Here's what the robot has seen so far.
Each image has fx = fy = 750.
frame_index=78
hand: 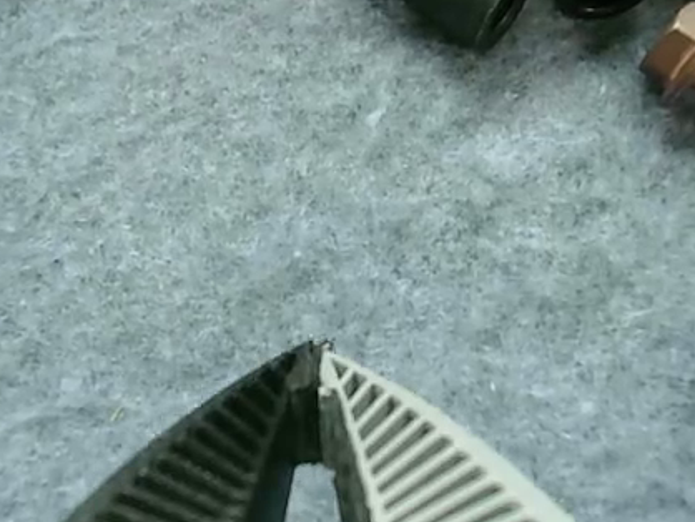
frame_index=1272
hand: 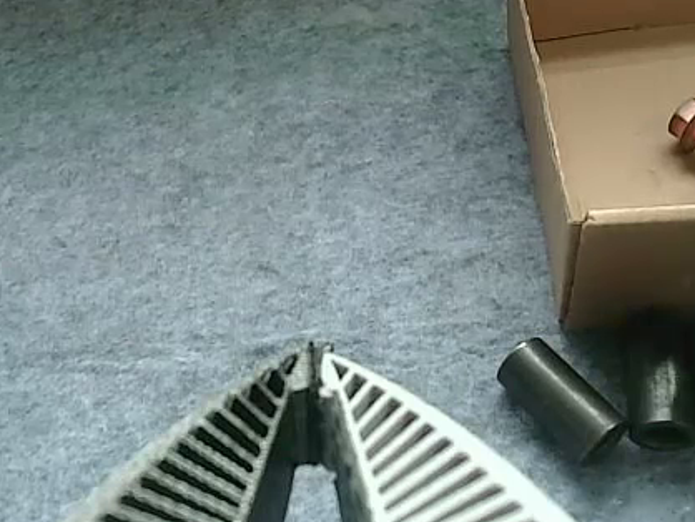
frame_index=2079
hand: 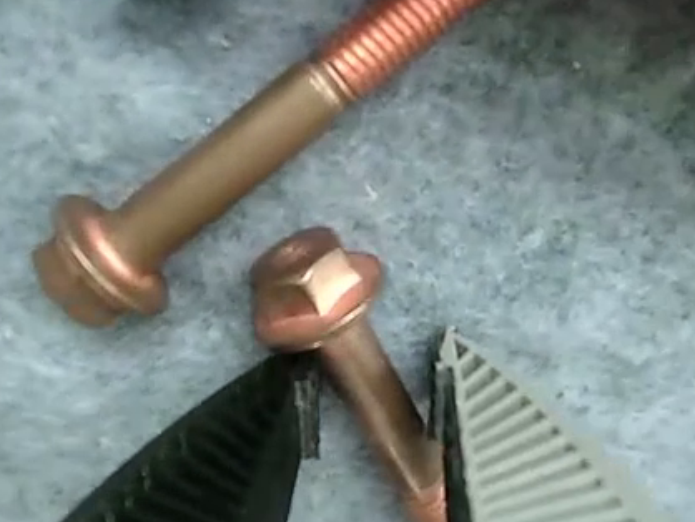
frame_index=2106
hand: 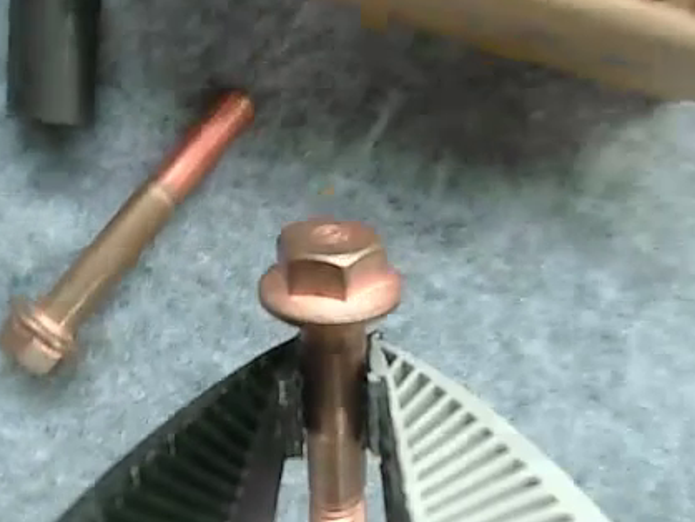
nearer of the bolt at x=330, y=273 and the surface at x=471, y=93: The bolt at x=330, y=273.
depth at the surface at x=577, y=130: 201 millimetres.
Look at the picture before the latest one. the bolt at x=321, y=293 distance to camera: 102 millimetres.
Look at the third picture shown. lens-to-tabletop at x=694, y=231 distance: 117 millimetres.
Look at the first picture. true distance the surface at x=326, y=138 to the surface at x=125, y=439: 74 millimetres.
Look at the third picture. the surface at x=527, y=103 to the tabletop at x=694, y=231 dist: 35 millimetres.
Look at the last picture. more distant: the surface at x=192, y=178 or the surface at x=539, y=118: The surface at x=539, y=118.
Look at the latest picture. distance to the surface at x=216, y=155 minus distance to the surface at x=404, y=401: 60 millimetres.
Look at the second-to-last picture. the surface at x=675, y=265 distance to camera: 119 millimetres.
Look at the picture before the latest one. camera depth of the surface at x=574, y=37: 105 millimetres.
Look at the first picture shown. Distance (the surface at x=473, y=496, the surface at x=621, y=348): 61 millimetres.
